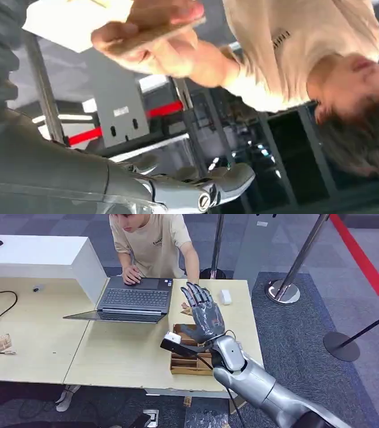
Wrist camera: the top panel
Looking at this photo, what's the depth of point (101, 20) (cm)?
55.0 centimeters.

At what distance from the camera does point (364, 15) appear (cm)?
68.9 centimeters.

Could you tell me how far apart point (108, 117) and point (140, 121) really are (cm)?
14.7 centimeters.

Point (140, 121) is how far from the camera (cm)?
107.5 centimeters.

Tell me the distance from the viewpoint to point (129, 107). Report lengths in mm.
1094 millimeters.

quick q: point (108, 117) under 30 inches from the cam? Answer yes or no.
No.

